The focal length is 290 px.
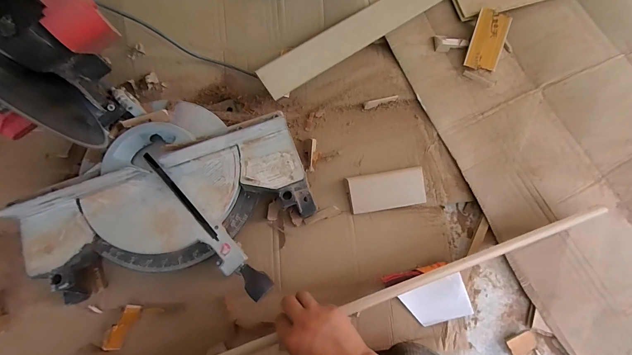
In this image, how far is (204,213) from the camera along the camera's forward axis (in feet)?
1.494

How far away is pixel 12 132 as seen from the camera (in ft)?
1.372

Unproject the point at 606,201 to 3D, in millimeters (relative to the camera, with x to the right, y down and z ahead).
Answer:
(529, 43, 531)

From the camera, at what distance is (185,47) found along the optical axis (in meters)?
0.545

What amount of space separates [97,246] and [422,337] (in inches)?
21.56

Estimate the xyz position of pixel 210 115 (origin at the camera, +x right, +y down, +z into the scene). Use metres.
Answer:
(-0.176, -0.104, 0.488)

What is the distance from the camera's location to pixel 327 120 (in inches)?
22.54

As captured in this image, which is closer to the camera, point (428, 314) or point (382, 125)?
point (428, 314)

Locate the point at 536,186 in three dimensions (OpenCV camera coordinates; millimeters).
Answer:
(401, 17, 530)

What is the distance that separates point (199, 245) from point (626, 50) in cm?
90.2

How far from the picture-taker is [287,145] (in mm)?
484

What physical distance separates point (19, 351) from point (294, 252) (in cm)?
46.9

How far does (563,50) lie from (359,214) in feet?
1.727

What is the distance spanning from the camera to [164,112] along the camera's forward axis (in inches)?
18.96

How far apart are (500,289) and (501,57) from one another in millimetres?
452

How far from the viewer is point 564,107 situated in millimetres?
578

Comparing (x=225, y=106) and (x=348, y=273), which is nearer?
(x=348, y=273)

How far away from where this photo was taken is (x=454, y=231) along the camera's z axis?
0.537 metres

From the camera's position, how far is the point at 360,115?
57.2 cm

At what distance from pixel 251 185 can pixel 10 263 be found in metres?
0.439

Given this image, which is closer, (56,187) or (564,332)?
(56,187)
